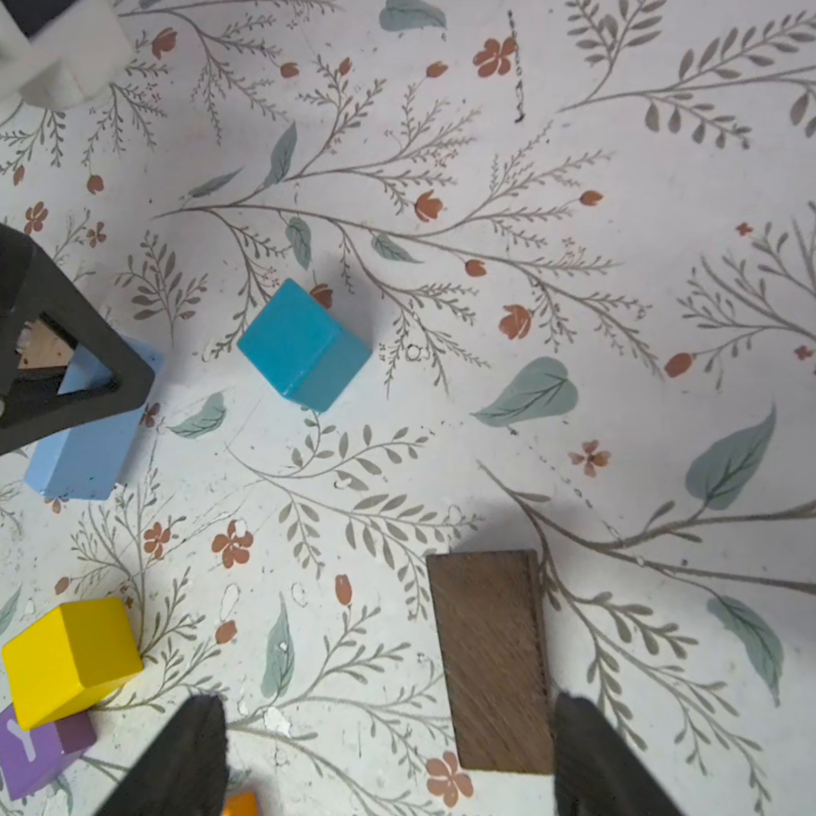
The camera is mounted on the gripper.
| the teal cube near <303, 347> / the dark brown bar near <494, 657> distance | 10.7 centimetres |
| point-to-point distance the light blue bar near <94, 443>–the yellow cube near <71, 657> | 7.0 centimetres |
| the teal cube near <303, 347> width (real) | 3.8 centimetres |
